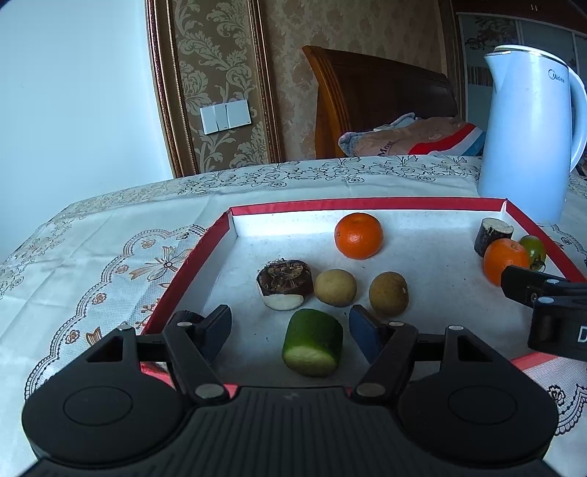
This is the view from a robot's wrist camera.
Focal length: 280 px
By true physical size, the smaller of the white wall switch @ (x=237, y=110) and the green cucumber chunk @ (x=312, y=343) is the green cucumber chunk.
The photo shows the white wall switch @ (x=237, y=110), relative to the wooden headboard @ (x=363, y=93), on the left.
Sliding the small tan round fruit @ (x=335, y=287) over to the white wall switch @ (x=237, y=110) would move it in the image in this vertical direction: up.
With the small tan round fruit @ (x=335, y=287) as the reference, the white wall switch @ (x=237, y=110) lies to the left in the picture.
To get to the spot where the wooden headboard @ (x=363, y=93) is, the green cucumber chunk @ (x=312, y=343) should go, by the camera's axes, 33.4 cm right, 76.1 cm up and 99.4 cm forward.
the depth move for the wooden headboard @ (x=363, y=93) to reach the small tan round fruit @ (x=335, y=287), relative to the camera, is closer
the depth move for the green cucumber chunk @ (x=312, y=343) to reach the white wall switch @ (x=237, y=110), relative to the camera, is farther
